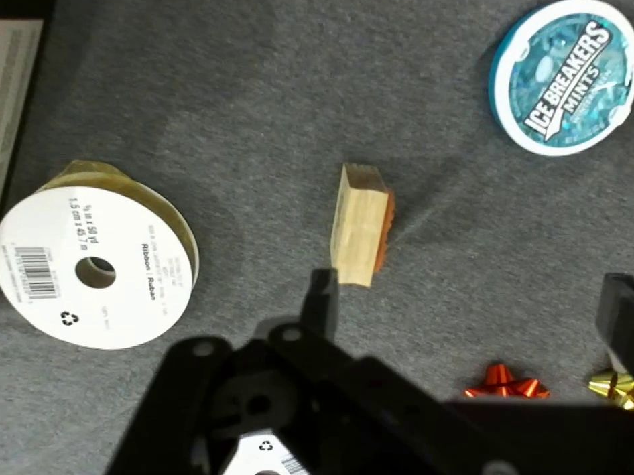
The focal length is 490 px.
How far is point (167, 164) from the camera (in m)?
0.265
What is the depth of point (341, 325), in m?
0.321
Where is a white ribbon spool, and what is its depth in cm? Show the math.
Position in the image: (98, 266)
Endpoints: (41, 188), (155, 337)
Apparent size = √((155 − 41)² + (337 − 188)²) = 188 px
True size ≈ 9.9 cm
Distance = focal length × true size / apparent size = 490 × 9.9 / 188 = 25.8 cm
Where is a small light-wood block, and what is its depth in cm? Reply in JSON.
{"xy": [358, 227], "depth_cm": 23.8}
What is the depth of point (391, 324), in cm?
32.5
